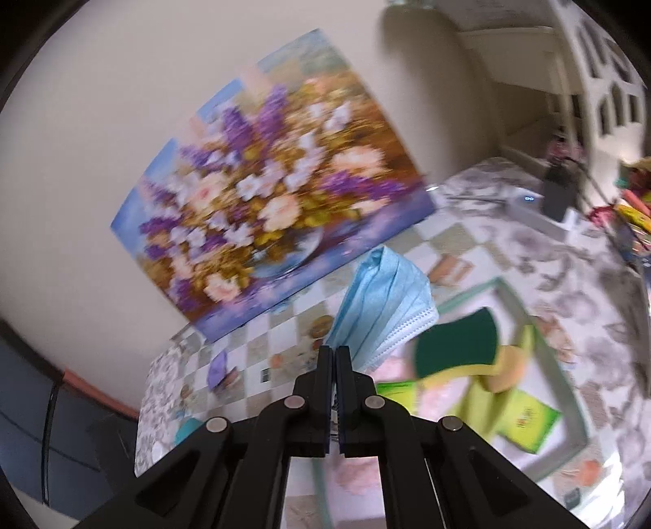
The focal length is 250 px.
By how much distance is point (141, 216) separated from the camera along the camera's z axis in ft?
1.30

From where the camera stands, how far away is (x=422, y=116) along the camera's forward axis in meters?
0.38

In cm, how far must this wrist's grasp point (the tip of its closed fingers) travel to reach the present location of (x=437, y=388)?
17.0

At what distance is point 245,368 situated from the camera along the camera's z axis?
1.486ft

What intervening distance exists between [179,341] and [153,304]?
136 millimetres

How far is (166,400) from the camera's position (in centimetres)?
55.7

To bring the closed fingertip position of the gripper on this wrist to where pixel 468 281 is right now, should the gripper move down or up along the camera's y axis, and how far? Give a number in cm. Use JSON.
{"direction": "up", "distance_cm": 4.4}

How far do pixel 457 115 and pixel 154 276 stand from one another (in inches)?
29.12

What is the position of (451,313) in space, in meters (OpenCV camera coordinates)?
(0.152, 0.034, 0.285)

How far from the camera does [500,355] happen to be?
0.19 meters

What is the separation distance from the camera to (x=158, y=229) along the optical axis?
0.41 meters

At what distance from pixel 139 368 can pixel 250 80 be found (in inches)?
44.52

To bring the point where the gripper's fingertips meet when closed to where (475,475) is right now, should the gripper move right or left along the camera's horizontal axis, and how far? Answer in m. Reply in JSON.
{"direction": "right", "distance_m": 0.036}

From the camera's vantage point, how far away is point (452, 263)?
33.3 cm

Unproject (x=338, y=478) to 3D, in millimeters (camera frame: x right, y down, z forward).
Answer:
(9, 206, 211)

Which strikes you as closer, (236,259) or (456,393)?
(456,393)

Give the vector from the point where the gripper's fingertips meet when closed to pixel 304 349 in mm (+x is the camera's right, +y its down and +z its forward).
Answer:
(-43, 67, 270)

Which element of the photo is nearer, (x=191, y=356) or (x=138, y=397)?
(x=191, y=356)

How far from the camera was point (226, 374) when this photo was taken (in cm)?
47.2

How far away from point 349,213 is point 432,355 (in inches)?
10.72

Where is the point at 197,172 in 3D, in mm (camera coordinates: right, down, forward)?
(-235, -202, 365)

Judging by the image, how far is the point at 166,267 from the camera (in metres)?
0.46

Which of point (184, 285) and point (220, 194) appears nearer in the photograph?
point (220, 194)

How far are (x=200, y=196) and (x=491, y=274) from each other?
487 mm

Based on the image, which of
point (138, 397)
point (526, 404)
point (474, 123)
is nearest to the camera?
point (526, 404)

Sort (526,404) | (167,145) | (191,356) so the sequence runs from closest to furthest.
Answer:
1. (526,404)
2. (167,145)
3. (191,356)

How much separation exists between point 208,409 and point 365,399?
0.51 meters
